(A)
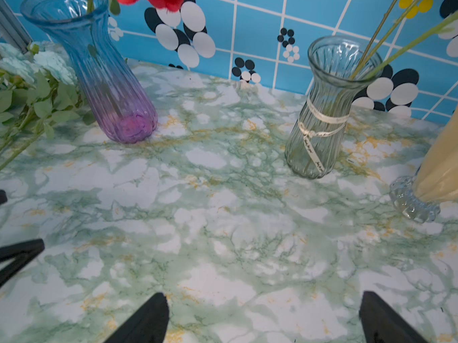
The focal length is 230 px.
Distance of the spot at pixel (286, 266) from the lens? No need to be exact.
~351 millimetres
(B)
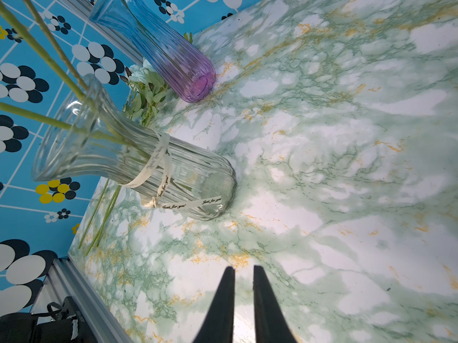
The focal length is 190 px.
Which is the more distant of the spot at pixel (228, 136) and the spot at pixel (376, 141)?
The spot at pixel (228, 136)
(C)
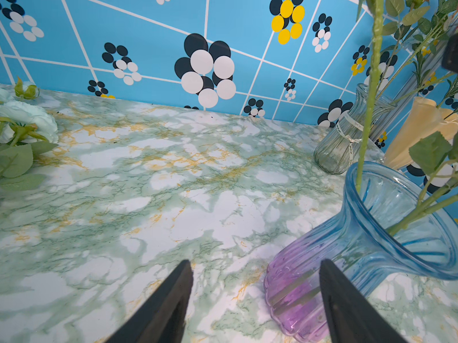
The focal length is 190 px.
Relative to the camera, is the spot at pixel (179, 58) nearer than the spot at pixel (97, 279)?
No
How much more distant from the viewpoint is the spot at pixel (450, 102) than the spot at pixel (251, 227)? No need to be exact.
~187 millimetres
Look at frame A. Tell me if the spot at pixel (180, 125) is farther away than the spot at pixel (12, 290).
Yes
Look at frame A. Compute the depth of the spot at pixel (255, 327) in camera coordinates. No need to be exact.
~310 millimetres
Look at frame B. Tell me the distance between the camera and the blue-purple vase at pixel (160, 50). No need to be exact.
~369 millimetres
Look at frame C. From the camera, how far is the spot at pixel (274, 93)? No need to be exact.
~582 millimetres
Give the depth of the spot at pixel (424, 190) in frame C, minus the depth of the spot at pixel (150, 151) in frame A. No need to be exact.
-321 millimetres
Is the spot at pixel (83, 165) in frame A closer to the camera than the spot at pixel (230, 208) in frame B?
No
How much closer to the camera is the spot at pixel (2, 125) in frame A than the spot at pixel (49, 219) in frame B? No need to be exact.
99 millimetres
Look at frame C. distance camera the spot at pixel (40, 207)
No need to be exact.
~307 millimetres
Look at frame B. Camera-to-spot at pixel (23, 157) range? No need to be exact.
~574 millimetres
